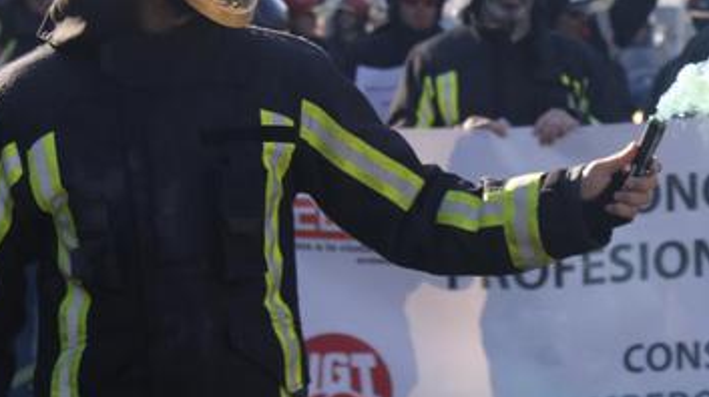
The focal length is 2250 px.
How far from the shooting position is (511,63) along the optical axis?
7311 mm

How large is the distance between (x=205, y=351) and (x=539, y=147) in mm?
3432

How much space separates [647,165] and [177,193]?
2.61ft

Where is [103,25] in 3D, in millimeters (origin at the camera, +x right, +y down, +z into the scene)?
(-429, -298, 3899)

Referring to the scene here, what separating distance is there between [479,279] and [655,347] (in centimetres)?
60

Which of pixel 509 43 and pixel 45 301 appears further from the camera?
pixel 509 43

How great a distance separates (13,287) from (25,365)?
525 centimetres

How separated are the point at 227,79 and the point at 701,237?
333 centimetres

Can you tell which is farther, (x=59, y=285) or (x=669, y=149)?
(x=669, y=149)

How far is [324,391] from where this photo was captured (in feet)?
23.6

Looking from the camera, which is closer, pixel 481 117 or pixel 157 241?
pixel 157 241

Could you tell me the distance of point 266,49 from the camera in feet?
13.1

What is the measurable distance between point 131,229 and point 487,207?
629 millimetres

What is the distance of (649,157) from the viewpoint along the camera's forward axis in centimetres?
381

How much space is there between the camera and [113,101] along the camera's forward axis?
12.7 feet

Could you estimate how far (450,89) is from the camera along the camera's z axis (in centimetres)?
729

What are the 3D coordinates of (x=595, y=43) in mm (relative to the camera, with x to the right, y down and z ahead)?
(1108, -716, 10323)

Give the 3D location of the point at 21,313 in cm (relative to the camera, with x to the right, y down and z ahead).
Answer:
(-59, 20, 407)

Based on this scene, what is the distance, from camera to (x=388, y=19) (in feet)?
35.2

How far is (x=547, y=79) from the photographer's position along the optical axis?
730 cm

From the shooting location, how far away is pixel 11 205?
12.8 ft
